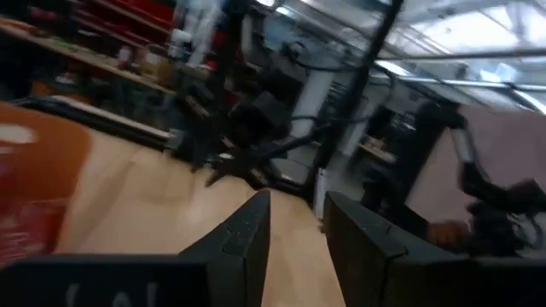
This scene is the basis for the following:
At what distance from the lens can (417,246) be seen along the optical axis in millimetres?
63

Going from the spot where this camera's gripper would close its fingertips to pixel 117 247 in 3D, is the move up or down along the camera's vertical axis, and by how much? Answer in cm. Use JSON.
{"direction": "down", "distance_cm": 9.0}

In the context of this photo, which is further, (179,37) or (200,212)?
(179,37)

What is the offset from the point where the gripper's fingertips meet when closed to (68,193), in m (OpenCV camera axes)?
(-0.264, 0.027, 0.227)

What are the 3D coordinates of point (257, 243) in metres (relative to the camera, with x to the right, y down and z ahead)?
(-0.005, 0.024, 0.074)

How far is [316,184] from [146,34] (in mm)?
3301

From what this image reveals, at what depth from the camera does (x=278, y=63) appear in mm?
394

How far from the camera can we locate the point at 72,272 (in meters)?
0.034

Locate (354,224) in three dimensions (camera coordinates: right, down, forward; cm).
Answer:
(2.2, 1.9, 7.5)

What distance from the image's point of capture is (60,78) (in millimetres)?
2274

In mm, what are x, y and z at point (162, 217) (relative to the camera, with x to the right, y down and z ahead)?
(-176, 96, 432)

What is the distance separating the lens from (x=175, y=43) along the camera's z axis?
241.2 cm

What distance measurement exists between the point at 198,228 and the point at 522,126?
2385mm

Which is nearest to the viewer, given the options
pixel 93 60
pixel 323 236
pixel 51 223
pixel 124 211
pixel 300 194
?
pixel 51 223

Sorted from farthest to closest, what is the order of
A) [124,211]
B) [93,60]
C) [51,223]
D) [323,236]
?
[93,60], [323,236], [124,211], [51,223]

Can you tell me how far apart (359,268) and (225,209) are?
1.623ft

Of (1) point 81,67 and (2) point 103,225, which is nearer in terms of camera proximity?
(2) point 103,225

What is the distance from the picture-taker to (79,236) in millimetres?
314

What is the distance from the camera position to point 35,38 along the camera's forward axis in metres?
2.123

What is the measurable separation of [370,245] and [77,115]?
761 mm

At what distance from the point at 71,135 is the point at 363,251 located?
15.05 inches

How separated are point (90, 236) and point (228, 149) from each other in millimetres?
193

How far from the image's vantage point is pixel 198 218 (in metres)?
0.470

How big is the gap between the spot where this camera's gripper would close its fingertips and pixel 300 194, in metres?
0.710

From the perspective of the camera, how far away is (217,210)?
20.86 inches

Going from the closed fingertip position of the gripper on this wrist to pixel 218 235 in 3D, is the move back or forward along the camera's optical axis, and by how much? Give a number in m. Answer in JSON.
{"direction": "back", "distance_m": 0.041}

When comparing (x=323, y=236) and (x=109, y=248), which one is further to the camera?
(x=323, y=236)
